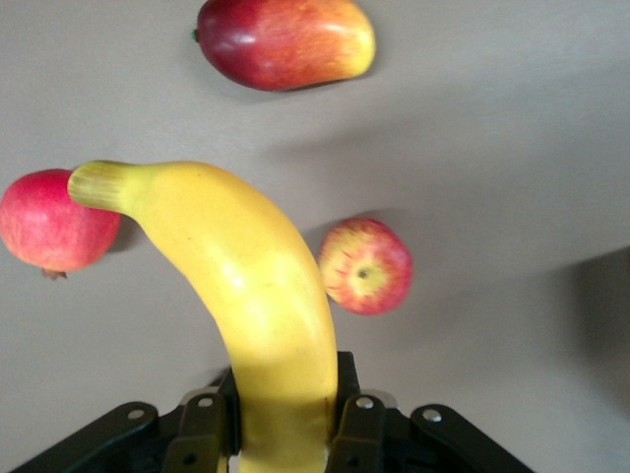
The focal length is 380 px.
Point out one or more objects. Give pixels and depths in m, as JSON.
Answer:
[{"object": "red-yellow mango", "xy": [284, 41], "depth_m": 0.245}, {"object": "larger plain red fruit", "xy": [54, 222], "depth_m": 0.264}, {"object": "banana", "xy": [256, 285], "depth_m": 0.116}]

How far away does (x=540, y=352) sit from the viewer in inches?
14.15

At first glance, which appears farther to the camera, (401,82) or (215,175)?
(401,82)

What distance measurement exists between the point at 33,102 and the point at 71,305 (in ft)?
0.59

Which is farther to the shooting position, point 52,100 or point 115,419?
point 52,100

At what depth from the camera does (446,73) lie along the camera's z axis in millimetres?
296

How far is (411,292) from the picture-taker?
0.35m

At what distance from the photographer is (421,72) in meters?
0.30

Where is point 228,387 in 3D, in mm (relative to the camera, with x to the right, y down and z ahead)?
(-30, 50, 129)

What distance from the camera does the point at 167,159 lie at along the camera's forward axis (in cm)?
31.8

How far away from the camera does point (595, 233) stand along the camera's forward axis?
32.8 centimetres

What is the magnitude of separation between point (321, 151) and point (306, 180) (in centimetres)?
2.7

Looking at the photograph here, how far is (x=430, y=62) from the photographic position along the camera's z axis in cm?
29.5

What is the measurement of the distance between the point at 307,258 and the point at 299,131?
0.683 feet

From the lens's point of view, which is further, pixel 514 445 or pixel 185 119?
pixel 514 445

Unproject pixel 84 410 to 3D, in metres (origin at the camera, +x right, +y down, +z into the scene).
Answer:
(-0.239, 0.173, 0.386)

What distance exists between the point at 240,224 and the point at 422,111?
236 millimetres

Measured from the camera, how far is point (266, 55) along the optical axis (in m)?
0.25
